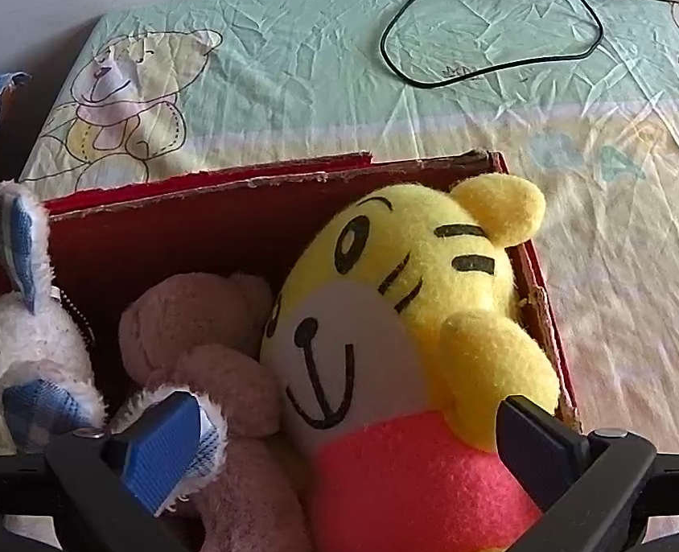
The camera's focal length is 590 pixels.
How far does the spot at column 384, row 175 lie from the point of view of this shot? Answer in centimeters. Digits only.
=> 24.4
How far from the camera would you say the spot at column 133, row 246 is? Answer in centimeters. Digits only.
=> 26.1
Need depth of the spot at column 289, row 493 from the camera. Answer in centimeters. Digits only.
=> 20.3
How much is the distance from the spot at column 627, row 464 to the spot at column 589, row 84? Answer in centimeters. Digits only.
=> 45.3
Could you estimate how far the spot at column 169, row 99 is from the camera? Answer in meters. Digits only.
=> 0.502
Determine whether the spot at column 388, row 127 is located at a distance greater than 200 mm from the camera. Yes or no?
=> Yes
